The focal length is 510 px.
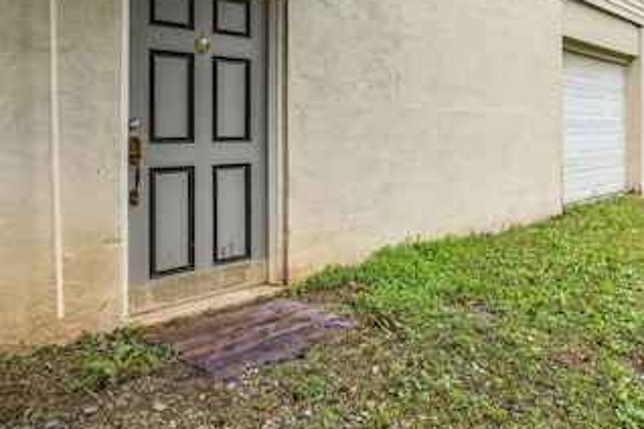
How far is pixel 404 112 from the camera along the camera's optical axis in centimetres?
428

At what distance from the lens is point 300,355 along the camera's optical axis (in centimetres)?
285

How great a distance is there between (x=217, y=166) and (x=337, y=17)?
1432 mm

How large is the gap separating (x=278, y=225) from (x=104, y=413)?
1.61m

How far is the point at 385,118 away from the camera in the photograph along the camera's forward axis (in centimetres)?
416

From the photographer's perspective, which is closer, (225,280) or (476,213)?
(225,280)

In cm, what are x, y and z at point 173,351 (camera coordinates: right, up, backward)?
(-71, -66, -298)

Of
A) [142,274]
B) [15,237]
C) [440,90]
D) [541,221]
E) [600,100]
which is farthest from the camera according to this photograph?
[600,100]

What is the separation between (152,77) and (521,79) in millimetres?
3919

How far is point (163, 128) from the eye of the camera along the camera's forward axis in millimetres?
3271

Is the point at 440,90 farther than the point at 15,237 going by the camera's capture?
Yes

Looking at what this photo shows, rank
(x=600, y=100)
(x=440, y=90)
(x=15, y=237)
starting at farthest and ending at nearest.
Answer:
(x=600, y=100)
(x=440, y=90)
(x=15, y=237)

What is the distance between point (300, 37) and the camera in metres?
3.57

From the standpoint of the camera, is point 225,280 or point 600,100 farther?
point 600,100

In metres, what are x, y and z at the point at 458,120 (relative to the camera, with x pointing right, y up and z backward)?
(1.36, 0.93, -4.73)

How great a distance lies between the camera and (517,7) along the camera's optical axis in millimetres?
5092

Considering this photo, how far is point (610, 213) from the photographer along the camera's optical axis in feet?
19.5

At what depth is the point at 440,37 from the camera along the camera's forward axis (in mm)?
4438

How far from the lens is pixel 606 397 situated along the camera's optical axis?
7.09ft

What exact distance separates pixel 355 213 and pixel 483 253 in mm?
1244

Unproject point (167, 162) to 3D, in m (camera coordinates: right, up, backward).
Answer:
(-0.90, 0.35, -3.32)

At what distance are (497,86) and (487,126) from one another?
0.48m

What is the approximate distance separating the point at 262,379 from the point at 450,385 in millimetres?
880
